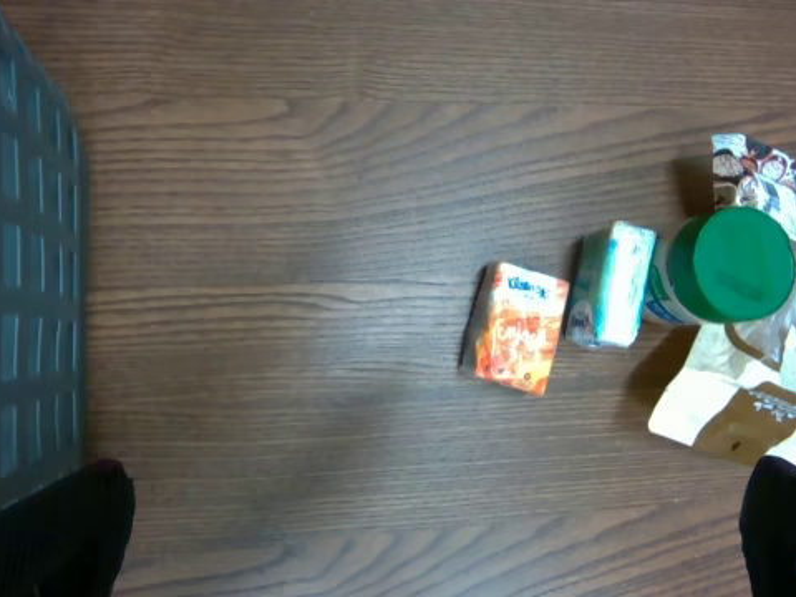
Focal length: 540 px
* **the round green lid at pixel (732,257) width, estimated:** 6.9 cm
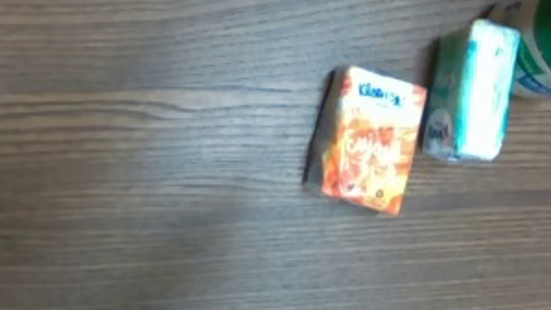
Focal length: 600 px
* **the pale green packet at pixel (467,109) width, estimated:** 4.4 cm
